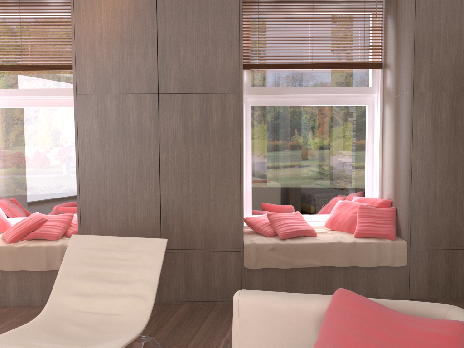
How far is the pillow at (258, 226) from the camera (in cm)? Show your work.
Opposite edges: (243, 218), (276, 234)
Physical size ≈ 35.3 cm
Size in pixels = √((276 − 243)² + (234 − 218)²) = 37 px
Focal length ≈ 400 px
Distance = focal length × physical size ÷ size in pixels = 400 × 35.3 ÷ 37 = 381.6 cm
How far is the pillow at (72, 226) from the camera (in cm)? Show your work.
Opposite edges: (77, 214), (66, 236)
Physical size ≈ 23.9 cm
Size in pixels = √((77 − 66)² + (236 − 214)²) = 25 px
Distance = focal length × physical size ÷ size in pixels = 400 × 23.9 ÷ 25 = 382.4 cm
